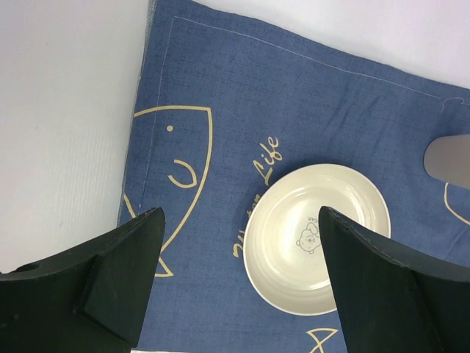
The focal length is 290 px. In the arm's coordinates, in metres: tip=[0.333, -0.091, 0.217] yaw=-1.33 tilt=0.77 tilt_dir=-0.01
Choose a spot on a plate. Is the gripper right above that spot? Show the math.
Plate: pixel (283, 251)
Going straight down, the gripper lands at: (203, 173)
Error right in the picture ≈ 0.101 m
Error up in the picture ≈ -0.106 m
Picture right, in the arm's axes = (cos(yaw), sin(yaw)) = (cos(-1.33), sin(-1.33)) = (0.238, -0.971)
Picture up, in the arm's axes = (-sin(yaw), cos(yaw)) = (0.971, 0.238)
Move = error right × picture right + error up × picture up = 0.101 × (0.238, -0.971) + (-0.106) × (0.971, 0.238) = (-0.079, -0.123) m
Goal = tip + move = (0.333, -0.091) + (-0.079, -0.123) = (0.254, -0.214) m
Length of the move = √((-0.079)² + (-0.123)²) = 0.146 m
Lined up (within 0.02 m)? 0.146 ≥ 0.02, so no
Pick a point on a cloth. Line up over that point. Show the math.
Cloth: pixel (245, 102)
Going straight down, the gripper lands at: (203, 173)
Error right in the picture ≈ 0.050 m
Error up in the picture ≈ 0.081 m
Picture right, in the arm's axes = (cos(yaw), sin(yaw)) = (cos(-1.33), sin(-1.33)) = (0.238, -0.971)
Picture up, in the arm's axes = (-sin(yaw), cos(yaw)) = (0.971, 0.238)
Move = error right × picture right + error up × picture up = 0.050 × (0.238, -0.971) + 0.081 × (0.971, 0.238) = (0.091, -0.029) m
Goal = tip + move = (0.333, -0.091) + (0.091, -0.029) = (0.424, -0.120) m
Length of the move = √(0.091² + (-0.029)²) = 0.096 m
Lined up to begin with (within 0.02 m)? 0.096 ≥ 0.02, so no
